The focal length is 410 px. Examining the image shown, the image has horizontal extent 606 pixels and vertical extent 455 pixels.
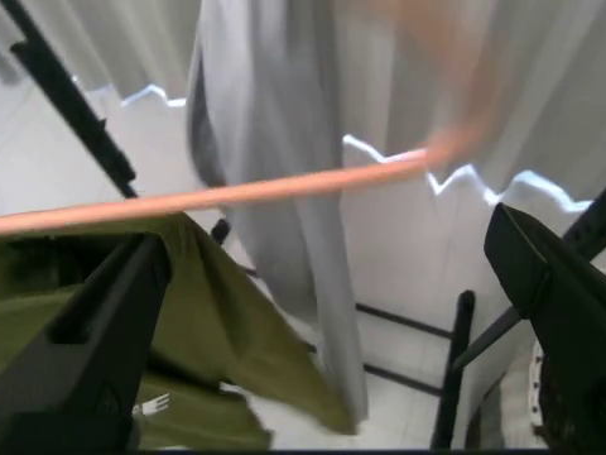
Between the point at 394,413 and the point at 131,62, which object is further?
the point at 131,62

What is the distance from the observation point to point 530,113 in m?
1.004

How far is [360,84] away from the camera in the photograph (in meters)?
1.168

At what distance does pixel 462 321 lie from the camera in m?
1.002

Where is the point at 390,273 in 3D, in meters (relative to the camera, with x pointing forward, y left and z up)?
(1.125, -0.242, -0.126)

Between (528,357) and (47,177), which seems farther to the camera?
(47,177)

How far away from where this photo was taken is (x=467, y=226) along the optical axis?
118.2cm

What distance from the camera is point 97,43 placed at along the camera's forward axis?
1379 millimetres

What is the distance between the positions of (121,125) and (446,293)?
127.7cm

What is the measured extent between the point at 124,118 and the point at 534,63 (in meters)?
1.360

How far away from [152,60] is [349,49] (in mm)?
716

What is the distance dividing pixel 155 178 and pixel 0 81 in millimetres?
993

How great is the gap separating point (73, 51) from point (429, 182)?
1323 mm

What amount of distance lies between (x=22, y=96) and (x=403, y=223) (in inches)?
63.89

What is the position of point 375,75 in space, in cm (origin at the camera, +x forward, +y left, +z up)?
(111.7, -20.0, 41.9)

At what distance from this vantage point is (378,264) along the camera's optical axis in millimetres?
1144

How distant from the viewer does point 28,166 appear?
147.0cm

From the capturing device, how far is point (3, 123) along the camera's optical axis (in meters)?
1.596

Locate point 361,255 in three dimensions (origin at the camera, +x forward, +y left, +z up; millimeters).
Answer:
(1165, -168, -80)

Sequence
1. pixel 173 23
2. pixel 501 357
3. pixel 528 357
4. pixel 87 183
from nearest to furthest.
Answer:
pixel 528 357 → pixel 501 357 → pixel 173 23 → pixel 87 183

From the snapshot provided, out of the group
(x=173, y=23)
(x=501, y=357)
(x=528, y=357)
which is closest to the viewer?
(x=528, y=357)

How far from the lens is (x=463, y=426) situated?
91.7 cm

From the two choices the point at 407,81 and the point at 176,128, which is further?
the point at 176,128
